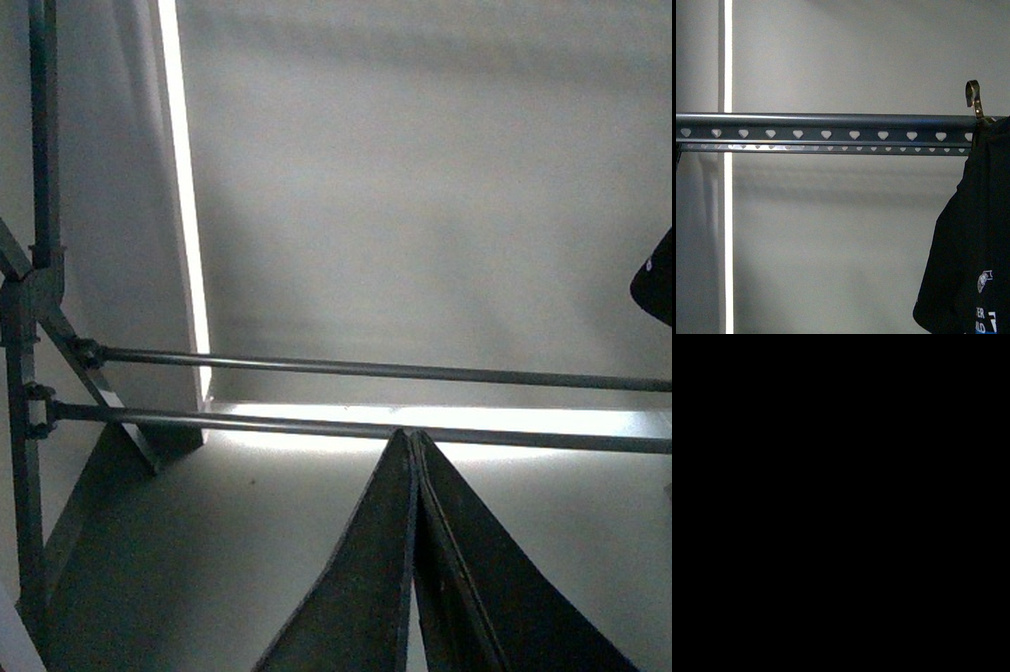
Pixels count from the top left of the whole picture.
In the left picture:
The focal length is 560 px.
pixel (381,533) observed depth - 7.2 centimeters
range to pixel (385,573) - 6.5 centimeters
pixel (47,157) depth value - 86.5 centimeters
